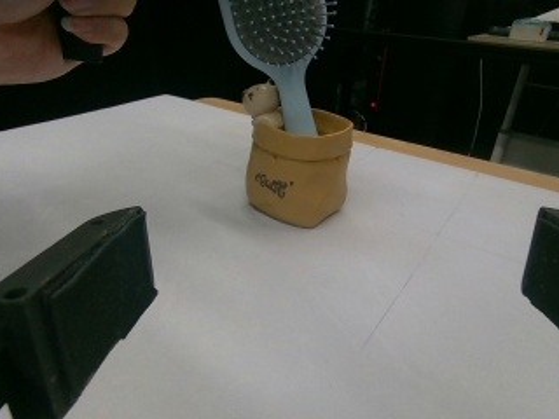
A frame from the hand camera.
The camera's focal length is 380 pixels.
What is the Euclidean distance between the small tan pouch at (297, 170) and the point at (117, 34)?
14.2 cm
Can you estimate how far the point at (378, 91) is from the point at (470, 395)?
192.3 cm
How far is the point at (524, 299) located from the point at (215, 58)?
154.5 cm
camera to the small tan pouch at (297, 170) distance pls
27.5 cm
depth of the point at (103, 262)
7.2 cm
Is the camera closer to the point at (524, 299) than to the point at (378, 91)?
Yes
